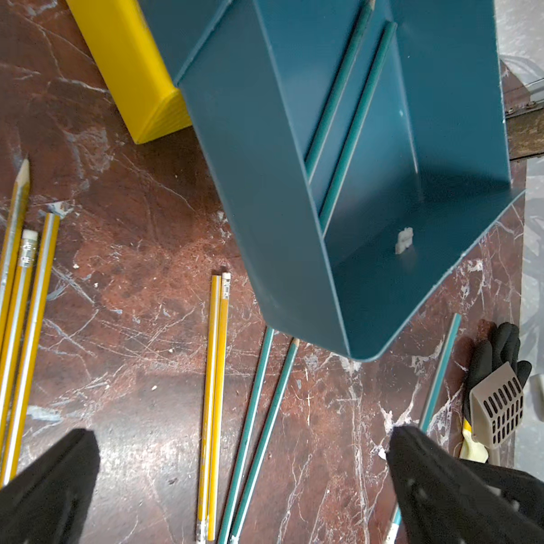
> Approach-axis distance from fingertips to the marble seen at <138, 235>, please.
Approx. 13.2 centimetres
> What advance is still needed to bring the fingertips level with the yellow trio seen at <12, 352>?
Approx. 6.7 centimetres
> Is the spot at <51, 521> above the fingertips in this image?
No
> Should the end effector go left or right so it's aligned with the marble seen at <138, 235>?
Left
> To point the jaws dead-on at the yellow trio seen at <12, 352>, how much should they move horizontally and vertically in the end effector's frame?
Left 12.5 centimetres and down 2.4 centimetres
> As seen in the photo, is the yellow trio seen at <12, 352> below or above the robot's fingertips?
Above
